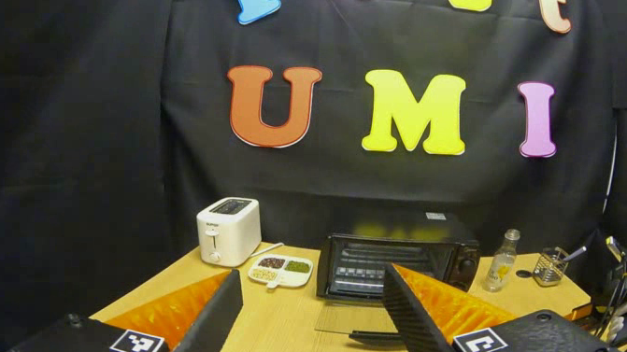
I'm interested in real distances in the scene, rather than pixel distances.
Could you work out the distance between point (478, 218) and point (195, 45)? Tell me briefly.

About 124.7 centimetres.

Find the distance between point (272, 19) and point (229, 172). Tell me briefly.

I get 66.6 centimetres.

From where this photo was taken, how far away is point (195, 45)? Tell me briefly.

Somewhere near 93.1 centimetres.

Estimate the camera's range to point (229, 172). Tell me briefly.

Somewhere near 102.7 centimetres.

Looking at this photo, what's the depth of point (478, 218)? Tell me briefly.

Its depth is about 94.3 centimetres.

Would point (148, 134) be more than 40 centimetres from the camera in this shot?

Yes

